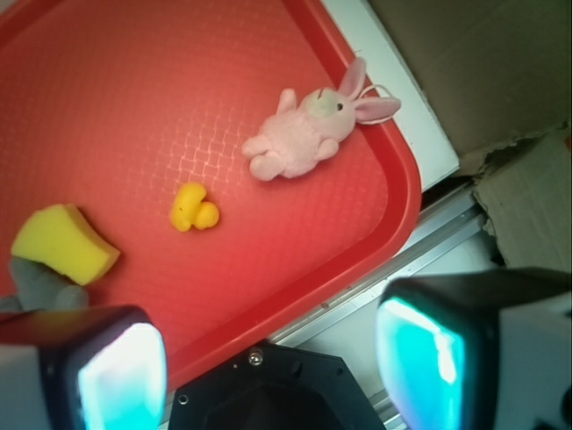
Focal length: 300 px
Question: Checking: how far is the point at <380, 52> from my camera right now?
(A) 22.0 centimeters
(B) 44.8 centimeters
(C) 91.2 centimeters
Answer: (A)

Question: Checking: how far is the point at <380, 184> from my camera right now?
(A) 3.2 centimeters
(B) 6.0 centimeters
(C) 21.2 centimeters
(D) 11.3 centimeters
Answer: (C)

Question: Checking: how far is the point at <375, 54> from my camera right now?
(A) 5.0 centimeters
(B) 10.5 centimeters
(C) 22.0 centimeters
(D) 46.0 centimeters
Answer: (C)

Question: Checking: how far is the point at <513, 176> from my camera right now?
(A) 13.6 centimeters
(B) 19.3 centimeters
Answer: (B)

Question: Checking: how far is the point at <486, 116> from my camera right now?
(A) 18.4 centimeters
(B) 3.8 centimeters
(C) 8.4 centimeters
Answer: (A)

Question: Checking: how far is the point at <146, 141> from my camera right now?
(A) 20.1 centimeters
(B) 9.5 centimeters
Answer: (A)

